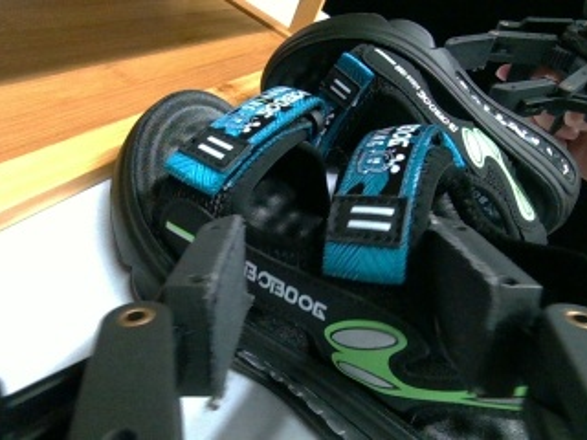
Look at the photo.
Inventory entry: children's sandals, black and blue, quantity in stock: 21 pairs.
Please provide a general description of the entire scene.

A pair of black sandals with blue straps and green and grey accents is seen at close range, with dark gripper jaws in the foreground. The sandals are beside a light brown wooden structure and above a white surface. Another black mechanical device and part of a person's hand are visible at the upper right.

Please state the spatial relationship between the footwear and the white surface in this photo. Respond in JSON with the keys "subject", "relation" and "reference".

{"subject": "footwear", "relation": "on", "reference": "white surface"}

Could you tell me how far apart the point at 466,41 and the strap at 376,208 really are? A rough figure will do.

0.26 metres

how much deeper in the frame is the point at 296,48 than the strap at 376,208
A rough figure will do.

0.10 metres

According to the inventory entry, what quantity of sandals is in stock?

21 pairs

Distance of the point at 580,46 from the lens? A rough figure will do.

0.28 metres

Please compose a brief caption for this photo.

Robotic gripper at a pair of sandals

